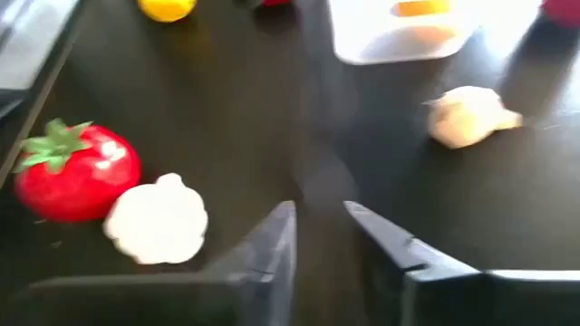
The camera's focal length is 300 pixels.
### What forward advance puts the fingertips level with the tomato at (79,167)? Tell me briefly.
Approx. 8.0 centimetres.

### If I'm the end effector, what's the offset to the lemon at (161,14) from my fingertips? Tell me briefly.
About 16.6 centimetres left, 9.9 centimetres up and 28.0 centimetres forward.

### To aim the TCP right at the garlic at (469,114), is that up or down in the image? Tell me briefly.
Up, in the image.

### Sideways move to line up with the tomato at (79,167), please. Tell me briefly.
Around 15.2 centimetres left.

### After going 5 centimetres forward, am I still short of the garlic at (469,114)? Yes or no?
yes

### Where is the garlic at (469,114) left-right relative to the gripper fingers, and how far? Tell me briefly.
It comes to 11.5 centimetres right.

